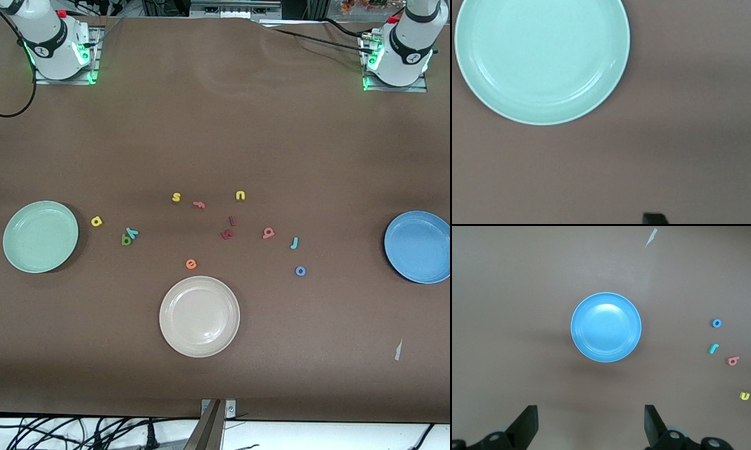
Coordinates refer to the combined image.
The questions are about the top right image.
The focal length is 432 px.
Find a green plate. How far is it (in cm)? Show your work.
Pixel: (542, 38)
Edge pixels: (454, 38), (630, 38)
Size in pixels = 630 − 454 = 176 px
True size ≈ 19.9 cm
Depth = focal length × true size / size in pixels = 432 × 19.9 / 176 = 48.8 cm
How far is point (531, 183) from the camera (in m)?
0.555
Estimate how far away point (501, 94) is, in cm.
51.8
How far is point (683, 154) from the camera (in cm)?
54.4
